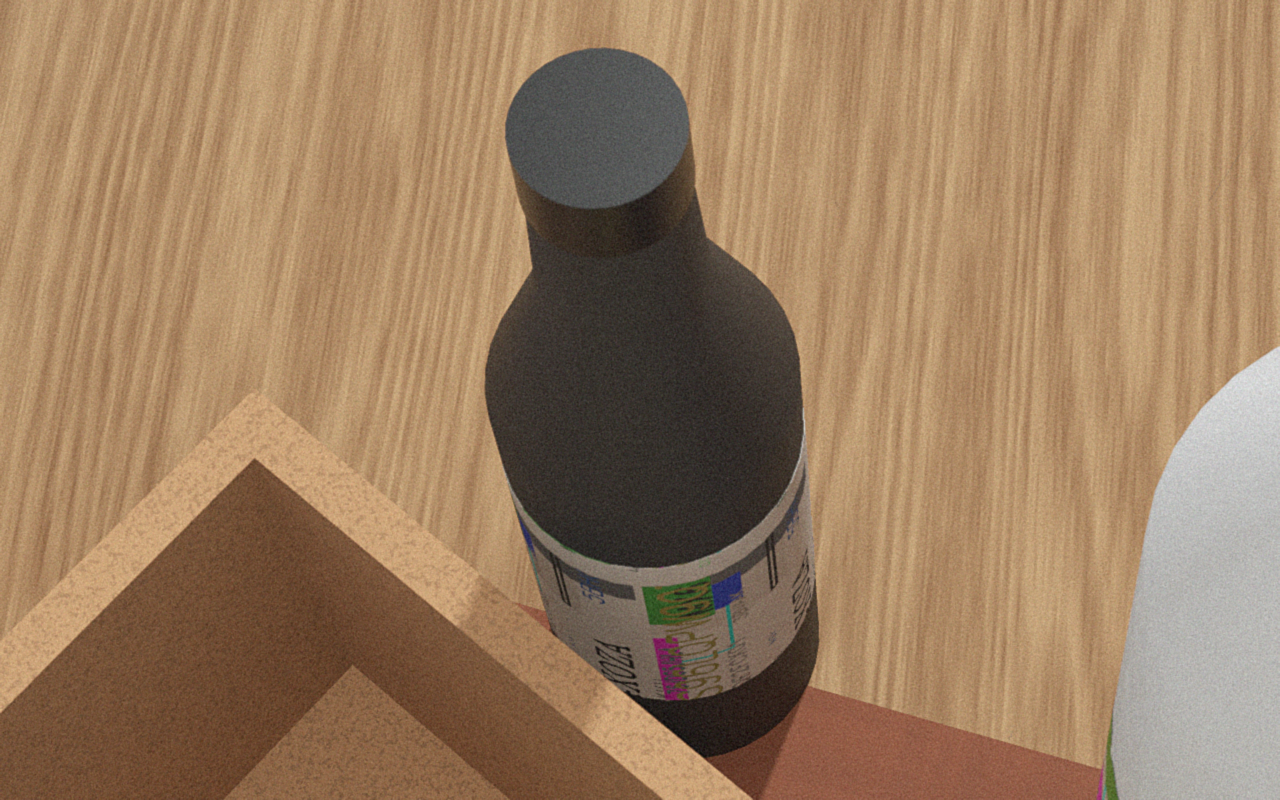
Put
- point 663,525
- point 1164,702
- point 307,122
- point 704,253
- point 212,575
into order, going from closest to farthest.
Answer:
point 1164,702, point 704,253, point 663,525, point 212,575, point 307,122

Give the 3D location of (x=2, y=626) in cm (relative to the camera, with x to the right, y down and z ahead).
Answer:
(-15.0, 5.3, 71.7)

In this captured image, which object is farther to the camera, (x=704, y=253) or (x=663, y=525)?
(x=663, y=525)

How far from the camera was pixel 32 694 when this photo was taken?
1.916ft

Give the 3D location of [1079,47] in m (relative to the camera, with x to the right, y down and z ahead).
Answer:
(0.109, -0.088, 0.761)

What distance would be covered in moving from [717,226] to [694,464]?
0.199 m

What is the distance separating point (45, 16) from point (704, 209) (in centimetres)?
18.2

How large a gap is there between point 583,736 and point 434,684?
8.0 centimetres

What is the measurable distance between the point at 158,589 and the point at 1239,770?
243 millimetres

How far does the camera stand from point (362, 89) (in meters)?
0.772

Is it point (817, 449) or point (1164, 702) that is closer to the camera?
point (1164, 702)

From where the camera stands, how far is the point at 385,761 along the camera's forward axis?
2.269ft

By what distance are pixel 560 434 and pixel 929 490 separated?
17.9cm

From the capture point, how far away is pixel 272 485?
0.605 m

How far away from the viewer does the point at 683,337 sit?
0.536m

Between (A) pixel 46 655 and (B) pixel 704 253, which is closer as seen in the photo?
(B) pixel 704 253

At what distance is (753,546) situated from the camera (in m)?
0.594

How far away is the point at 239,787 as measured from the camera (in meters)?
0.692

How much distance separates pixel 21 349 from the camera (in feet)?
2.454

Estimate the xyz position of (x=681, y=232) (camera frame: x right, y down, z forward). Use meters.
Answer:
(0.007, -0.028, 0.510)

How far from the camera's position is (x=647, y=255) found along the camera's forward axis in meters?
0.506

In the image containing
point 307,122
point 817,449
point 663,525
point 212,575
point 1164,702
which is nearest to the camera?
point 1164,702

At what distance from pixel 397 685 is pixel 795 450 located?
136mm
